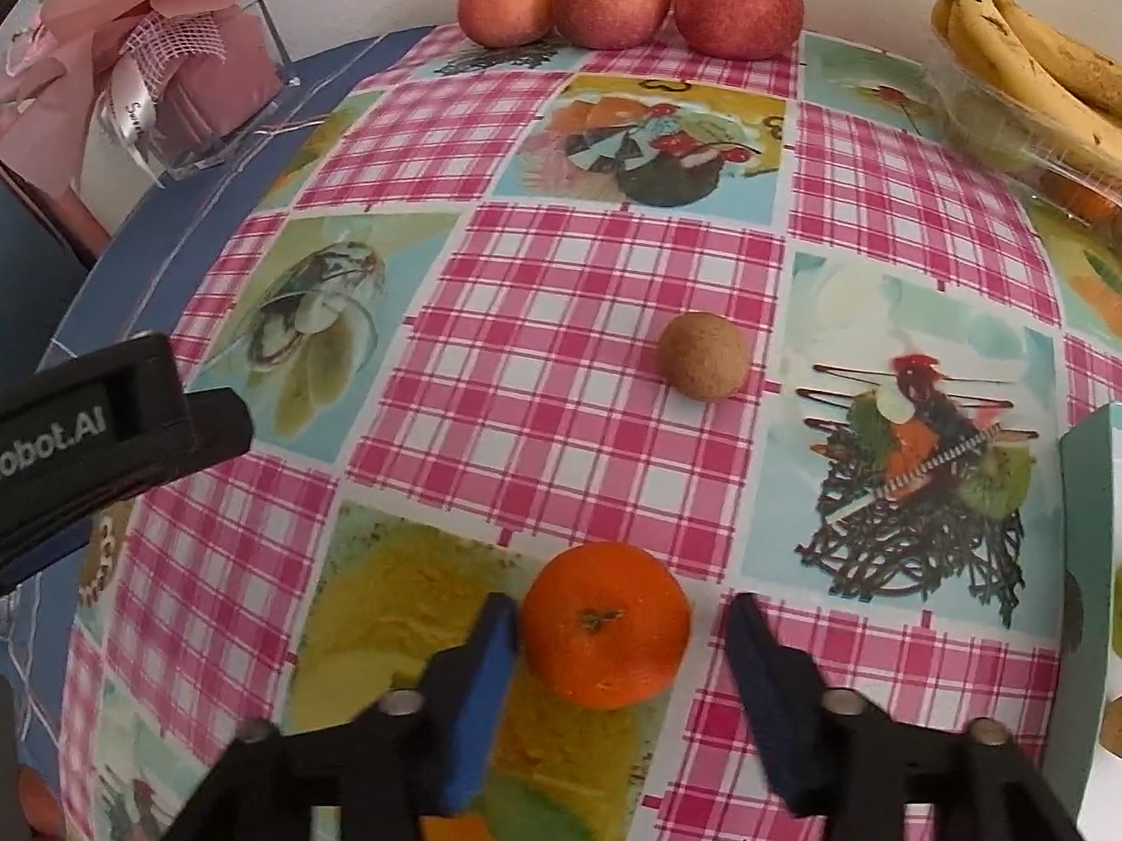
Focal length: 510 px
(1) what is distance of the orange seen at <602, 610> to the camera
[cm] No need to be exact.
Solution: It's 10cm away.
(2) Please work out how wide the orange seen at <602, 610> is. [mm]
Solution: Probably around 37mm.
